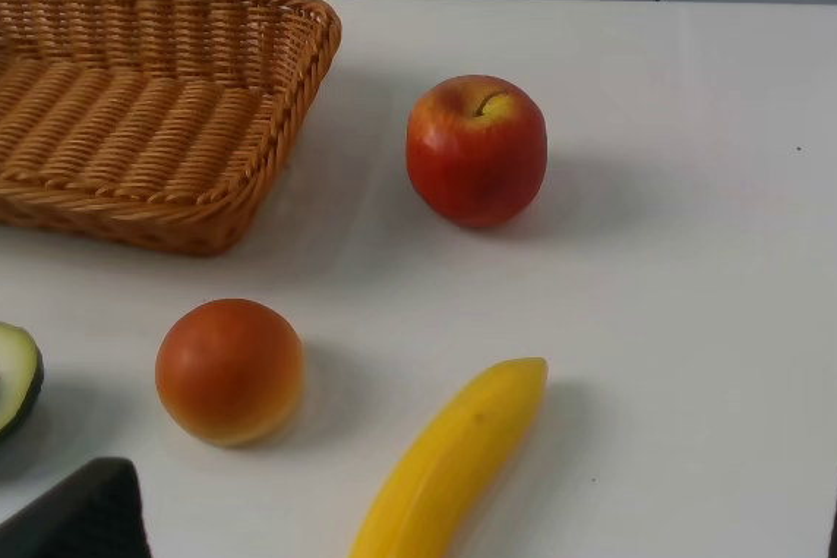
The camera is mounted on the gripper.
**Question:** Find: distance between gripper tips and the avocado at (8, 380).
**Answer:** About 35.4 cm

